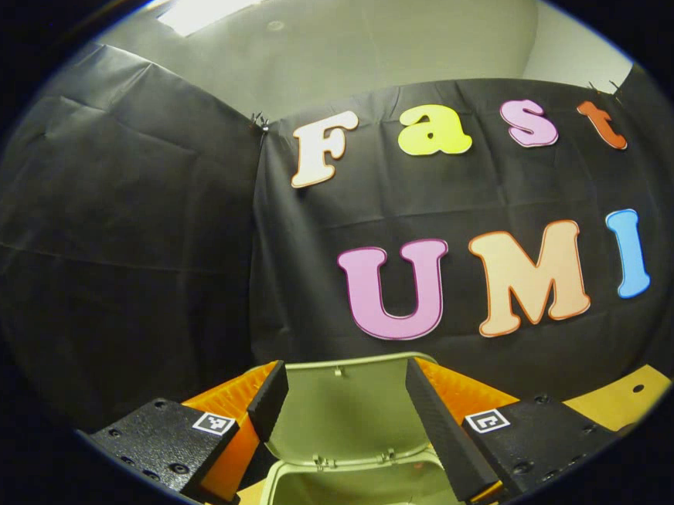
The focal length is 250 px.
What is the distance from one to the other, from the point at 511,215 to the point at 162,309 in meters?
0.923

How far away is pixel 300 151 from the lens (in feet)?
2.778

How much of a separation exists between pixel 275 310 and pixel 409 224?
21.43 inches

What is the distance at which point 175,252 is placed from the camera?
0.523 meters

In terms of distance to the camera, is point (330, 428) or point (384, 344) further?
point (384, 344)

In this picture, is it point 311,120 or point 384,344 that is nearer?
point 384,344

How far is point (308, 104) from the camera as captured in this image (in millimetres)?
908

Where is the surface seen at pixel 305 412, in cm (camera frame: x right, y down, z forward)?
(-3.3, 17.9, 19.1)

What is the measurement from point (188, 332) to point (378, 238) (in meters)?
0.596

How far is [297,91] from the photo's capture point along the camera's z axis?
0.932 metres

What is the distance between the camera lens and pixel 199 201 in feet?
1.994

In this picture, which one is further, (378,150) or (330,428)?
(378,150)

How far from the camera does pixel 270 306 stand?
0.808m

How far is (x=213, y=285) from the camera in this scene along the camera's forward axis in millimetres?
638

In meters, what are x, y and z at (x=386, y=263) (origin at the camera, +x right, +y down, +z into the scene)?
(0.136, 0.035, 0.655)

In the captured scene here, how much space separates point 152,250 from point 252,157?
22.99 inches

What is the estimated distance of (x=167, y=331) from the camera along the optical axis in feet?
1.497

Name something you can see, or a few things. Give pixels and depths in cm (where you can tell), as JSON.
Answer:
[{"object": "table", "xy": [621, 402]}, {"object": "lid", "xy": [341, 418], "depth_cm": 19.0}]
